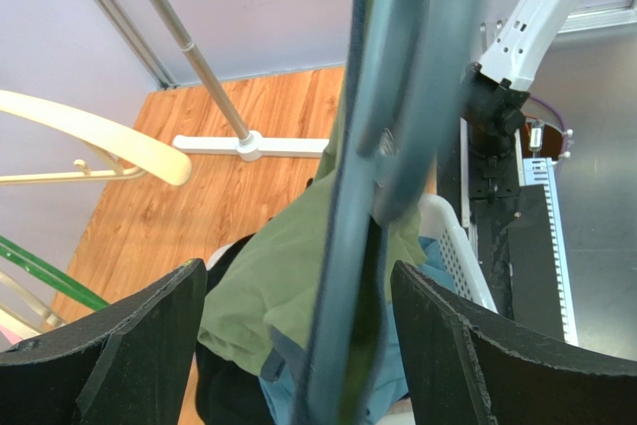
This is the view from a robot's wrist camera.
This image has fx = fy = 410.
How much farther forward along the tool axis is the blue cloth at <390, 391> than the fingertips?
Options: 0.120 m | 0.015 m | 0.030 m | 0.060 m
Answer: 0.060 m
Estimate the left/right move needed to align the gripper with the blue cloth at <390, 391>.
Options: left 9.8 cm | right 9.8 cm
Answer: right 9.8 cm
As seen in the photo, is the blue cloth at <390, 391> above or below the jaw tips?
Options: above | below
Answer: below
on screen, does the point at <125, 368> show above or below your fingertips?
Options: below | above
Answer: below
